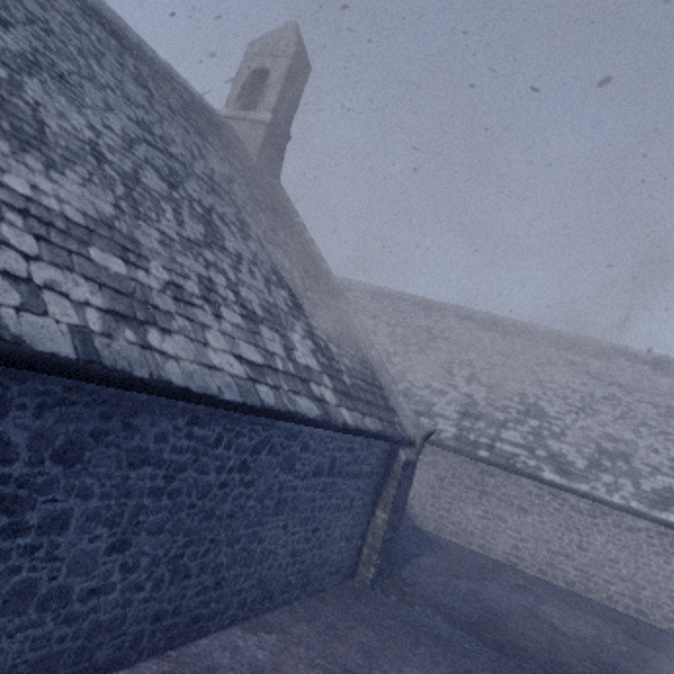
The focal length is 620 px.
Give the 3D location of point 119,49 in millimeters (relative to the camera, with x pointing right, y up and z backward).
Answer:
(-4049, 5351, -10703)

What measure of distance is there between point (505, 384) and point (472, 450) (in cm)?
418

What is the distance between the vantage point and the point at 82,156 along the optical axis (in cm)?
684

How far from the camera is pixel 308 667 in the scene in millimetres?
8730

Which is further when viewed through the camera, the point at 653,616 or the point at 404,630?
the point at 653,616

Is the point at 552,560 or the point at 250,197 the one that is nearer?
the point at 250,197

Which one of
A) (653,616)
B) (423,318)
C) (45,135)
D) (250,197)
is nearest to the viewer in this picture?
(45,135)

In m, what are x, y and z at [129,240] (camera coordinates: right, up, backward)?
(-2.34, 1.12, -6.85)

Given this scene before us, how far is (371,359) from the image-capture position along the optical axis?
15.1 m

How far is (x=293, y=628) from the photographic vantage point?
32.2ft

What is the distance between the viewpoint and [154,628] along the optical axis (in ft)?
24.2

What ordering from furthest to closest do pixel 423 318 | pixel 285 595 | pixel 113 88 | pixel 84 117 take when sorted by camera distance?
pixel 423 318, pixel 285 595, pixel 113 88, pixel 84 117

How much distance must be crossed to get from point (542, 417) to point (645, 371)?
5949 mm

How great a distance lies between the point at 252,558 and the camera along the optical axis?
9122mm

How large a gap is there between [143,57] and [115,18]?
3.09ft

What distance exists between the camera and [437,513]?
22.9 m

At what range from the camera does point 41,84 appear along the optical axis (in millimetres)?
6821

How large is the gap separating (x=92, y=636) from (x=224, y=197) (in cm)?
740

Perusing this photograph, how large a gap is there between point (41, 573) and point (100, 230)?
314 centimetres

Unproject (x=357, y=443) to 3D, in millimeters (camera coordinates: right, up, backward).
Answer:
(349, -1811, -11914)

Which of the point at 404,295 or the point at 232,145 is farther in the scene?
the point at 404,295

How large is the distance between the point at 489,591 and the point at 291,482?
9.39 m

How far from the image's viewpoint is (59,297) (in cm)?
513
